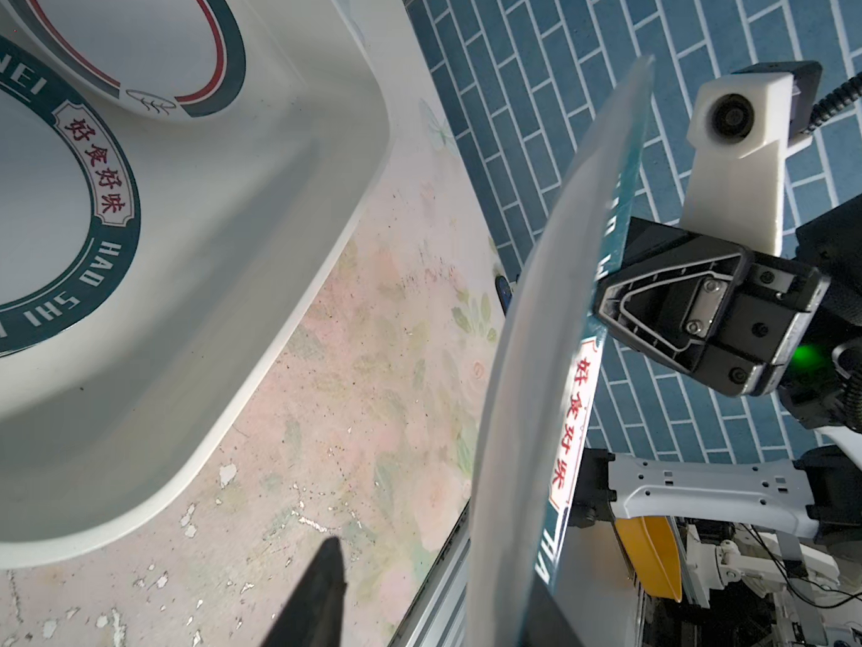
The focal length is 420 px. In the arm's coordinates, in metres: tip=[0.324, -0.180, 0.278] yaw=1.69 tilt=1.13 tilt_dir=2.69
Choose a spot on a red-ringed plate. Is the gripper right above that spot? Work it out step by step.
Red-ringed plate: at (122, 14)
Where the gripper would land: (125, 529)
Gap right in the image ≈ -0.060 m
Gap up in the image ≈ 0.342 m
Image right, in the arm's axes = (cos(yaw), sin(yaw)) = (cos(1.69), sin(1.69)) = (-0.119, 0.993)
Image up, in the arm's axes = (-sin(yaw), cos(yaw)) = (-0.993, -0.119)
Move = gap right · image right + gap up · image up = -0.060 · (-0.119, 0.993) + 0.342 · (-0.993, -0.119) = (-0.332, -0.100) m
New position = tip + move = (0.324, -0.180) + (-0.332, -0.100) = (-0.008, -0.280) m
Length of the move = √((-0.332)² + (-0.100)²) = 0.347 m
Lined up (within 0.02 m)? 0.347 ≥ 0.02, so no
